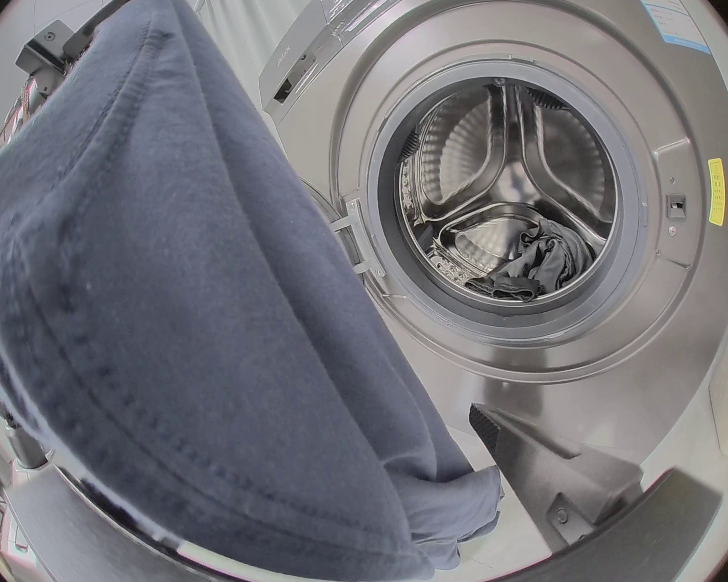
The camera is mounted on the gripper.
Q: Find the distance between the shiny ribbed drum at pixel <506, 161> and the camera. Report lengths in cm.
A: Roughly 36.2cm from the viewpoint.
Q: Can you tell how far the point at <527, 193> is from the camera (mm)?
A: Depth: 372mm.
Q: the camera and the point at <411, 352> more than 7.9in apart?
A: yes
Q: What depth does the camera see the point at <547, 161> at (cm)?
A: It's 31.3cm away.
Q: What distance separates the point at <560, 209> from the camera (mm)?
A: Somewhere near 341mm.
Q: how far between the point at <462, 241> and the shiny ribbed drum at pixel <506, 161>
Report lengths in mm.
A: I'd say 223mm.
